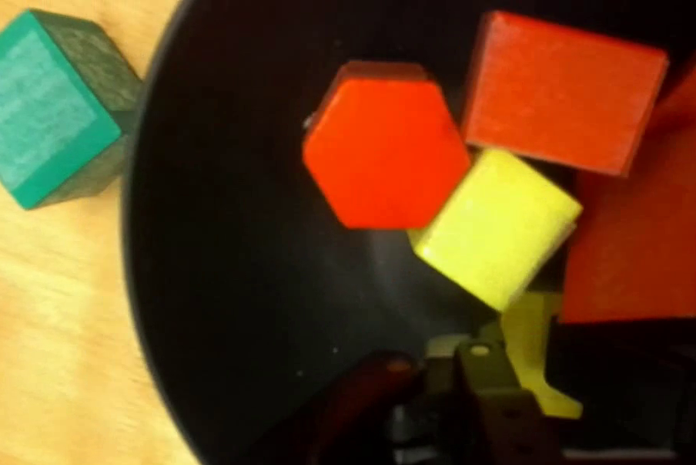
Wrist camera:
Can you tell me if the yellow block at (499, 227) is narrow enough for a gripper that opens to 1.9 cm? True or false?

false

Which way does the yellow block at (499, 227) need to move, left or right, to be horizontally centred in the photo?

left

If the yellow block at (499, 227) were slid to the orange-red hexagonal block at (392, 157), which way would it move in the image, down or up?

up

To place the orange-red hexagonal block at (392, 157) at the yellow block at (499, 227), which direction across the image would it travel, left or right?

right

